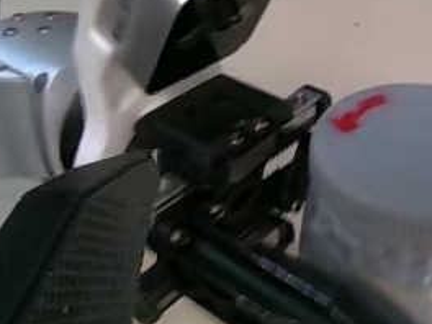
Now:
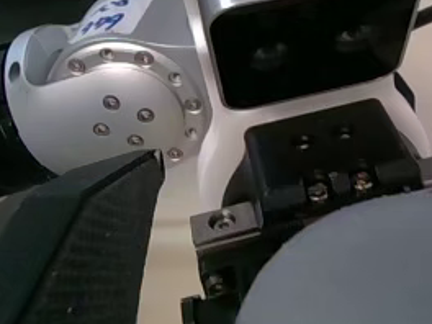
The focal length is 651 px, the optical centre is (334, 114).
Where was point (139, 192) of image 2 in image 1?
on the gripper
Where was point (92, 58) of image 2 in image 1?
out of view
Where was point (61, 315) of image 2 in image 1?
on the gripper
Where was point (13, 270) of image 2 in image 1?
on the gripper
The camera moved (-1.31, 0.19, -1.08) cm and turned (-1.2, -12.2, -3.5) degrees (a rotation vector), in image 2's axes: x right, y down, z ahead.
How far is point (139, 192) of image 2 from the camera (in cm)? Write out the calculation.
Same point in image 1: it moves with the camera, so can't triangulate
Depth by eye ≈ 9.2 cm
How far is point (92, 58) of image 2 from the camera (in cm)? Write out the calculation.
Same point in image 1: out of view, so can't triangulate
Depth by eye ≈ 21.5 cm
